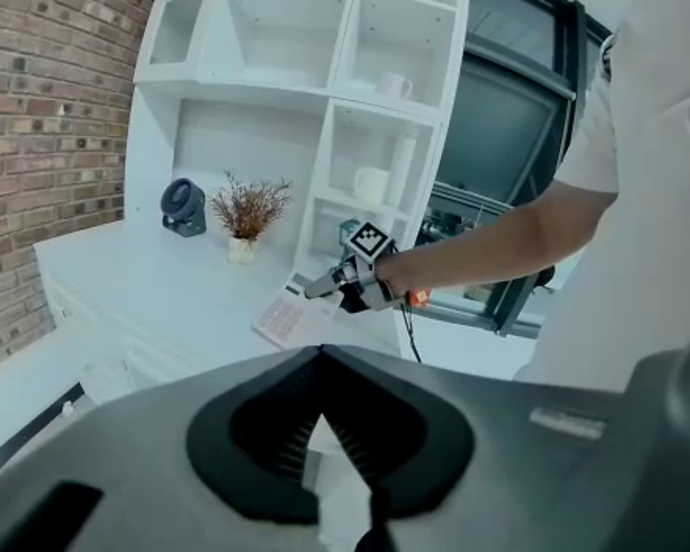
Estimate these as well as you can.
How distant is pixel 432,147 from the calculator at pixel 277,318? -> 0.533 meters
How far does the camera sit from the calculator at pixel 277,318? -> 0.447 meters
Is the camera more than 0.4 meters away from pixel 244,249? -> yes
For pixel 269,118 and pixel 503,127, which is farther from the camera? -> pixel 503,127
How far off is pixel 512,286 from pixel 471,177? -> 0.746 meters
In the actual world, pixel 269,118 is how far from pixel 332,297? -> 0.729 meters
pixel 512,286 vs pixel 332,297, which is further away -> pixel 512,286
